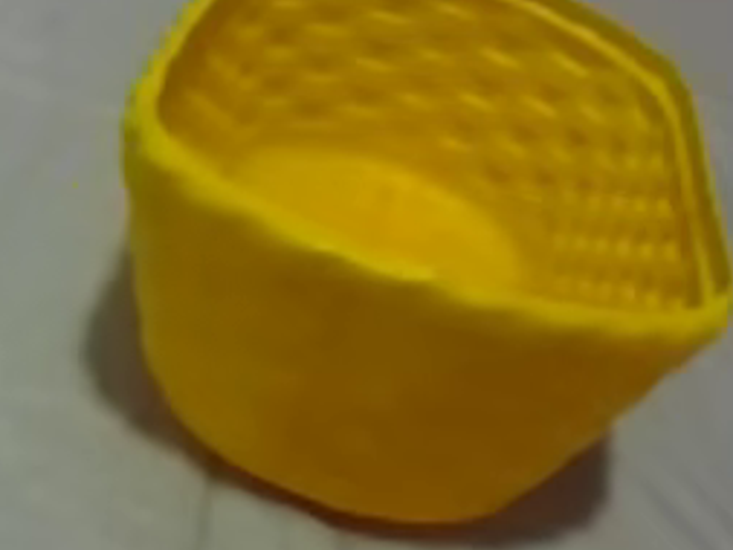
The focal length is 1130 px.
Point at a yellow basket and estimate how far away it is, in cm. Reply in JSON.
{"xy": [447, 215], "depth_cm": 46.9}
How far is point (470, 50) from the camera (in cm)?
44.6
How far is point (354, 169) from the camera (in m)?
0.47
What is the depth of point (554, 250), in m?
0.44
